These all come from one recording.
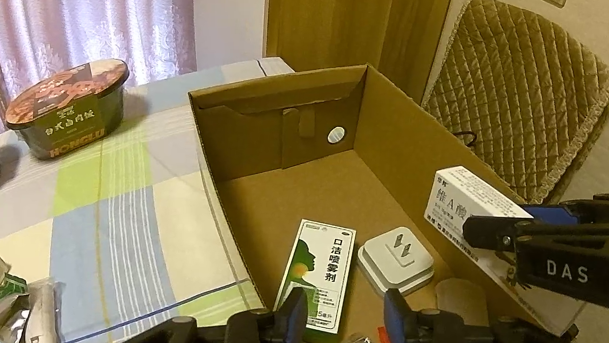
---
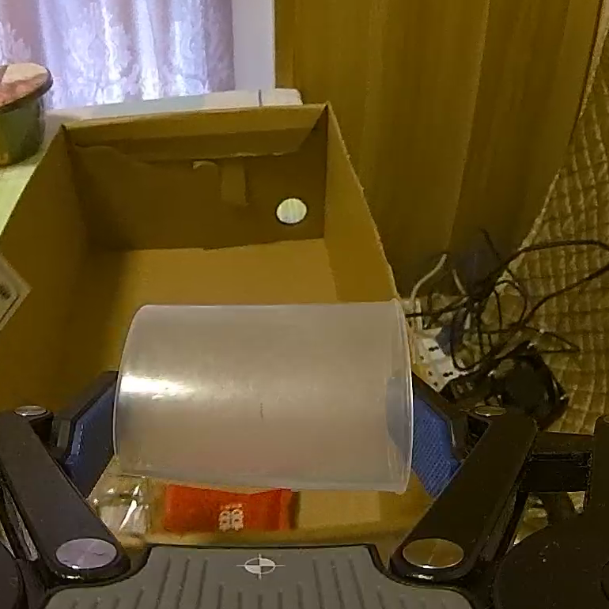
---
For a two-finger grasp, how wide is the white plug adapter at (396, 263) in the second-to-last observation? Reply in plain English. The breadth of the white plug adapter at (396, 263) in the second-to-last observation is about 2.5 inches.
